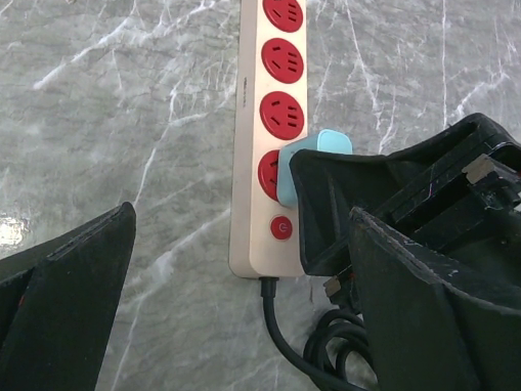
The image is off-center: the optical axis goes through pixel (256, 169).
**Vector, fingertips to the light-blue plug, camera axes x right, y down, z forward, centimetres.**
(5.1, -3.4, 9.0)

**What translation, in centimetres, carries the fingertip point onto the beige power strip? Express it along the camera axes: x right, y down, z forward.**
(1.8, -7.9, 13.9)

